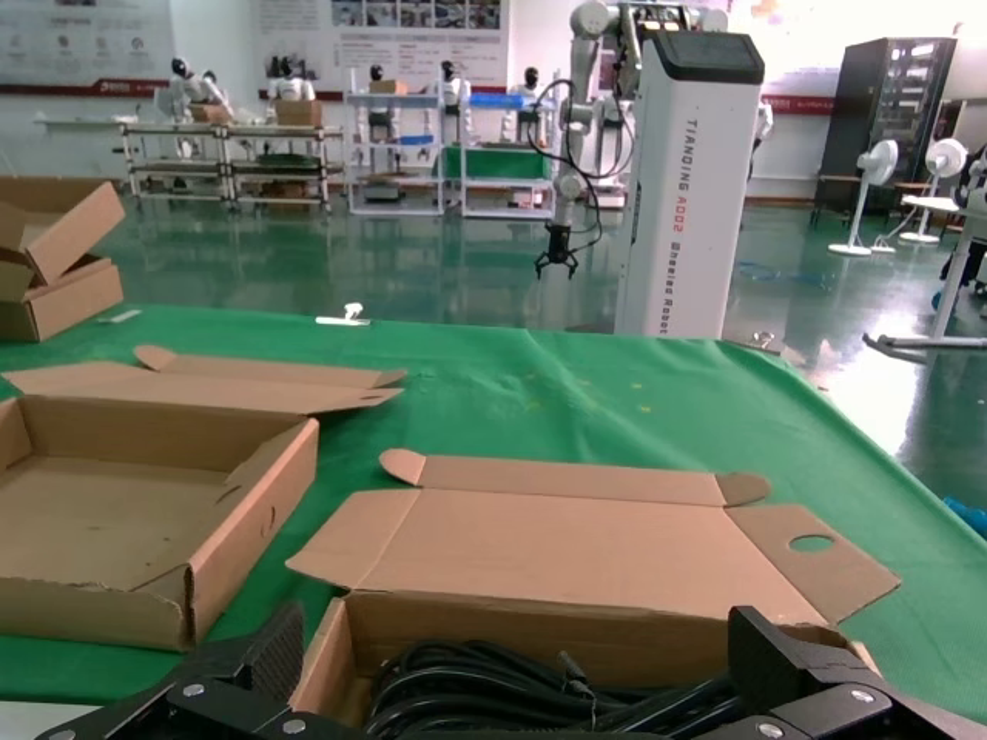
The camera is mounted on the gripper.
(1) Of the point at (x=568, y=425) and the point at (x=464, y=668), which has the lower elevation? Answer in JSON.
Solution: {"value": "point at (x=568, y=425)"}
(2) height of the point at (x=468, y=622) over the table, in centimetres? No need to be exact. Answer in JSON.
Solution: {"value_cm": 3}
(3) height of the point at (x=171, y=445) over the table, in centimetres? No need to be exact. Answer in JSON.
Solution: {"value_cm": 2}
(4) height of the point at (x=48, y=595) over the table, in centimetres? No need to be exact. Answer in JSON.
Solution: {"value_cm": 4}
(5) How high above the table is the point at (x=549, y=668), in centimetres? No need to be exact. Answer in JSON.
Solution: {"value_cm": 2}
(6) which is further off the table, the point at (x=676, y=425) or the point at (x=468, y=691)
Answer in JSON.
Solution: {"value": "point at (x=468, y=691)"}
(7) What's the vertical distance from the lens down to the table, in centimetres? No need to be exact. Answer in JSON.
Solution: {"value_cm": 27}
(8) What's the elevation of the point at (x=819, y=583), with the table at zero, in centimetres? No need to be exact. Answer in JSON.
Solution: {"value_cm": 2}
